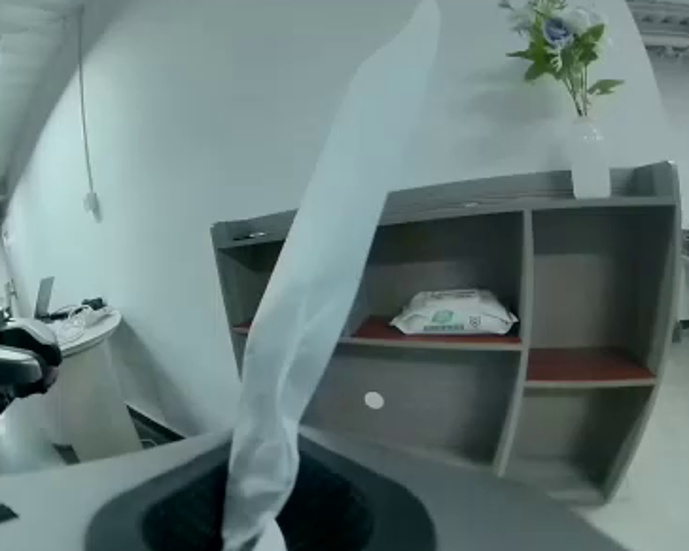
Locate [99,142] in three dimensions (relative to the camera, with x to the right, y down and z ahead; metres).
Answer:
(-1.097, -0.646, 0.937)

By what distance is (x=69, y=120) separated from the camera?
1.022 m

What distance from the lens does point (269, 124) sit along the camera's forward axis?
0.656 meters

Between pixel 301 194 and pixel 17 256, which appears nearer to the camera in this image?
pixel 301 194

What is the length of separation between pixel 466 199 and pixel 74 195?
1843mm

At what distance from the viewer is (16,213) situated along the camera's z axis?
1777 mm

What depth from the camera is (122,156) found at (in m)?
0.891

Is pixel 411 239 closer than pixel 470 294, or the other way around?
pixel 470 294

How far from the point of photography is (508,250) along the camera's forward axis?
0.548m

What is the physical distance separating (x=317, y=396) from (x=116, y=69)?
1.524m

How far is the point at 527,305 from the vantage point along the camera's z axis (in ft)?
1.462

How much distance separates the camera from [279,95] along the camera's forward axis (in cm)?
63.0

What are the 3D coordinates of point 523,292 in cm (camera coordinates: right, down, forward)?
(29.7, 2.7, 46.2)

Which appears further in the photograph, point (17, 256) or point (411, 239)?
point (17, 256)

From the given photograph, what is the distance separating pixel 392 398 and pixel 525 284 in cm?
41.4

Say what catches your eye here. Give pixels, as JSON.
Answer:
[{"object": "paper", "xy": [320, 302]}, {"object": "low shelf", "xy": [566, 341]}]

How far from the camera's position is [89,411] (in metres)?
0.733

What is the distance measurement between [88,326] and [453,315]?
1213 mm
